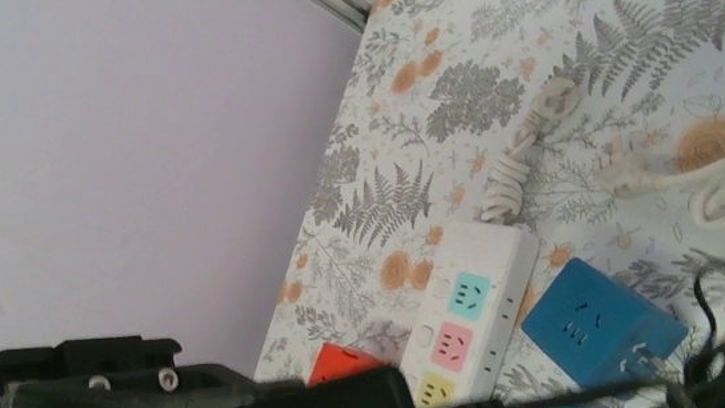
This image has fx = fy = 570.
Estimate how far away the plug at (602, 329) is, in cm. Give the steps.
Real span ≈ 6.0 cm
Edge pixels: (569, 374), (633, 290)
Span in the image = √((633 − 569)² + (374 − 290)²) = 106 px
Depth = focal length × real span / span in the image = 570 × 6.0 / 106 = 32.3 cm
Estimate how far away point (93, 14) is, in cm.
64.1
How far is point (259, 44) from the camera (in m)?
0.757
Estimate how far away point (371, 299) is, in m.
0.593
